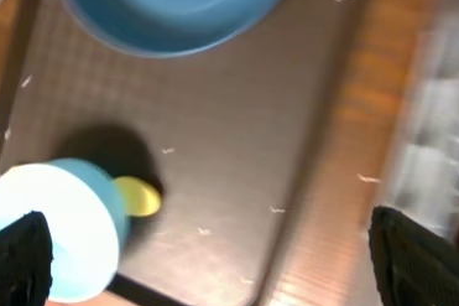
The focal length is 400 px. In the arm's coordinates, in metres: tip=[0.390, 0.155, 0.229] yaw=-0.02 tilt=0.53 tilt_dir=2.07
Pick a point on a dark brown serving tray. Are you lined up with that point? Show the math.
Dark brown serving tray: pixel (202, 122)
Where the gripper would land: (286, 149)
Error right in the picture ≈ -0.070 m
Error up in the picture ≈ 0.022 m
Picture right, in the arm's axes = (cos(yaw), sin(yaw)) = (cos(-0.02), sin(-0.02)) = (1.000, -0.020)
Picture up, in the arm's axes = (-sin(yaw), cos(yaw)) = (0.020, 1.000)
Move = error right × picture right + error up × picture up = -0.070 × (1.000, -0.020) + 0.022 × (0.020, 1.000) = (-0.070, 0.023) m
Goal = tip + move = (0.390, 0.155) + (-0.070, 0.023) = (0.320, 0.178) m
Length of the move = √((-0.070)² + 0.023²) = 0.074 m
Lined up (within 0.02 m)? 0.074 ≥ 0.02, so no
